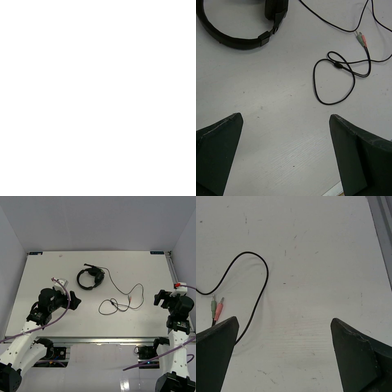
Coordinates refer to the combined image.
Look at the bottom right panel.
**Question:** Looking at the gripper, is the plugs at x=219, y=309 off to its left or its right?
**Answer:** left

**Question:** Along the approach axis only, how far from the fingertips to the plugs at x=219, y=309 (centimeters)? A rough figure will do. Say it as you would aloud.
**Answer:** eleven centimetres

